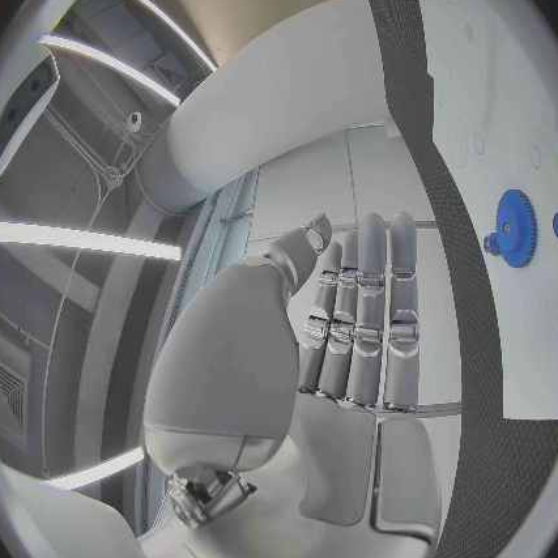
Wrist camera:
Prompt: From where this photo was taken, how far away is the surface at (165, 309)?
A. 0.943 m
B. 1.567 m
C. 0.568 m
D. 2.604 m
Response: B

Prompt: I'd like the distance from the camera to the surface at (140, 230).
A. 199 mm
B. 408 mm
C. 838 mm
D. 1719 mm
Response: D

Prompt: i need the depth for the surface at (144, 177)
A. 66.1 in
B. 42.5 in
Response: A

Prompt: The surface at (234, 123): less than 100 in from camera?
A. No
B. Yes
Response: B

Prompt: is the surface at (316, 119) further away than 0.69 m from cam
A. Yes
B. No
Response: A

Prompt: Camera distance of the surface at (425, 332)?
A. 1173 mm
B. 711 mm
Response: B

